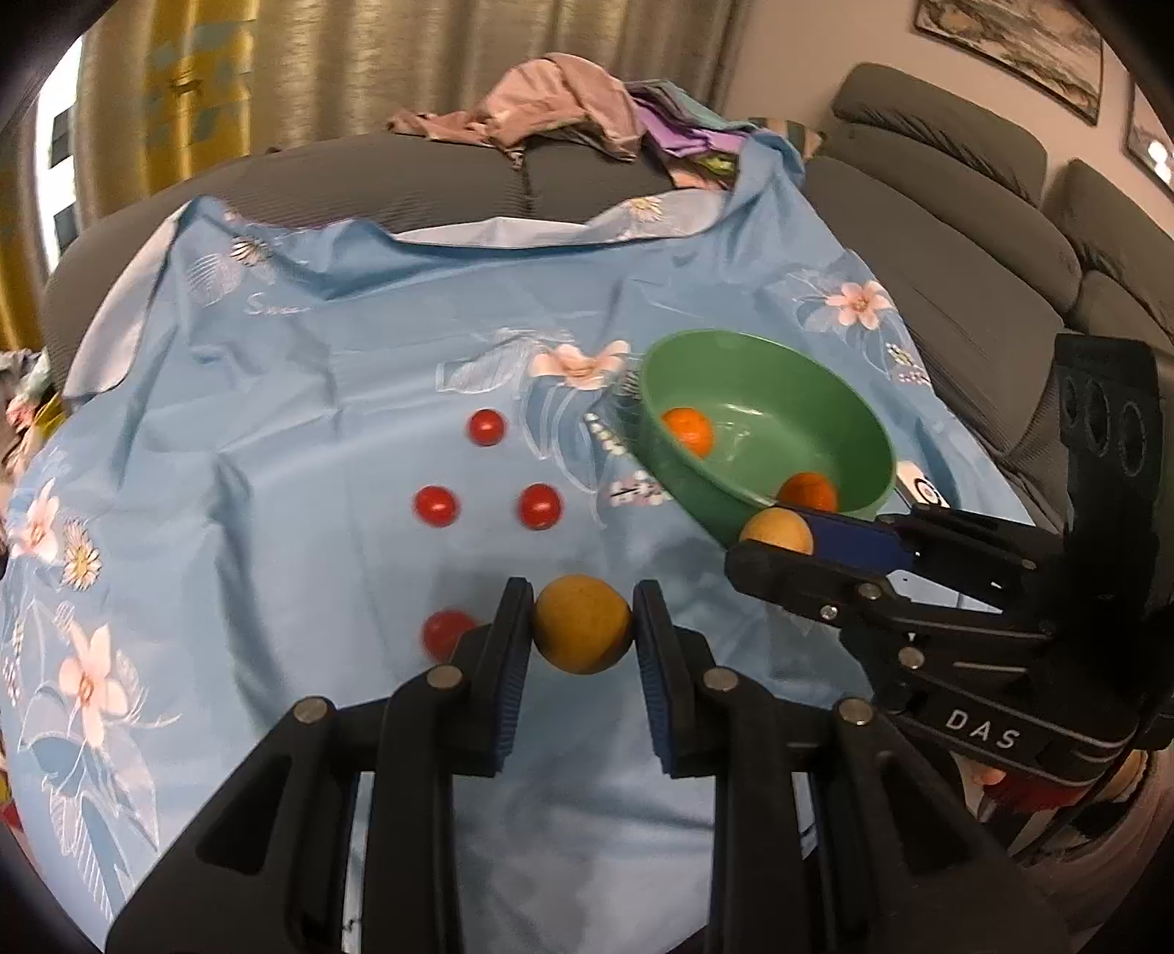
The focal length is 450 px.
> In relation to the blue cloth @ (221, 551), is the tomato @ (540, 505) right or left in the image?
Right
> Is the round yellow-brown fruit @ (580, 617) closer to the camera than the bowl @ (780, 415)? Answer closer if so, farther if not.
Closer
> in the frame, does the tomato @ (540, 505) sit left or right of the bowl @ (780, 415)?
Left
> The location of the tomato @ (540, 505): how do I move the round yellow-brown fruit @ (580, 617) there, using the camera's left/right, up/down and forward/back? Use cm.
Left by 3 cm; up by 2 cm; forward by 18 cm
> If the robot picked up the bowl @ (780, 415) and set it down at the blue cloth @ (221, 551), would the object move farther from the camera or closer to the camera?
Closer
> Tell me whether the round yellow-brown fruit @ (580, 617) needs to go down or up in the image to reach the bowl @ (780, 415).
Up
